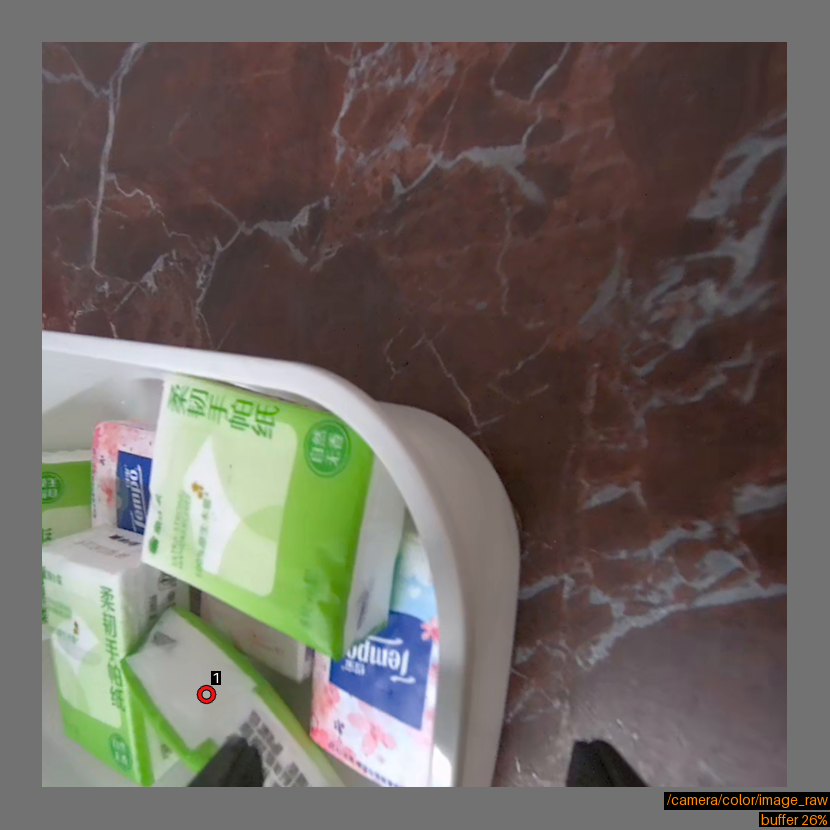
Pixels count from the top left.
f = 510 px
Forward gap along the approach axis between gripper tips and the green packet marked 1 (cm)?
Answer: 4.2 centimeters
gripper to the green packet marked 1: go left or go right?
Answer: Left
